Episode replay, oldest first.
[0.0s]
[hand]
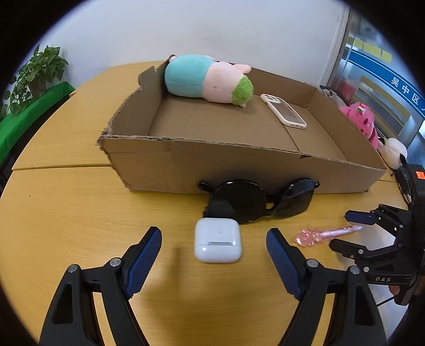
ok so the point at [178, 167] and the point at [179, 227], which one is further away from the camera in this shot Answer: the point at [179, 227]
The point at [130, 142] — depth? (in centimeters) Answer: 10.2 centimetres
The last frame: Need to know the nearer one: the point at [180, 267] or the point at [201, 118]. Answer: the point at [180, 267]
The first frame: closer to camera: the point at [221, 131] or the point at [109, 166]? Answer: the point at [109, 166]
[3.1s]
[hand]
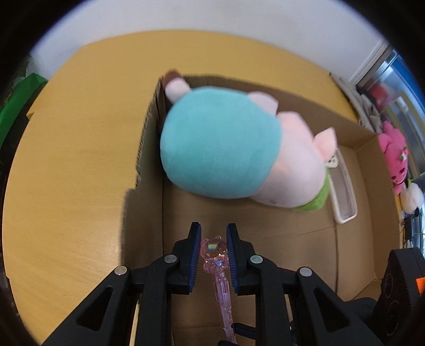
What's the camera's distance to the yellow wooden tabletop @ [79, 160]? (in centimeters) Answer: 17.5 centimetres
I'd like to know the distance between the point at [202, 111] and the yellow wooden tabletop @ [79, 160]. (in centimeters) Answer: 19.6 centimetres
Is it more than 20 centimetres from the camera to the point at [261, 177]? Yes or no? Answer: no
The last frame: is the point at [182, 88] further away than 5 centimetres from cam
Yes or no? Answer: yes
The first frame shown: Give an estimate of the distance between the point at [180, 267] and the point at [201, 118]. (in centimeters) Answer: 23.8 centimetres
